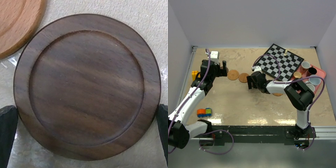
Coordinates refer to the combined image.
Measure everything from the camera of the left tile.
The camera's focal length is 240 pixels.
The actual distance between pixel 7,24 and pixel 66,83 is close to 5.1 cm.
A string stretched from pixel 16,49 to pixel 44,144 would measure 6.1 cm.
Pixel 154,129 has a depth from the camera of 15.1 cm.
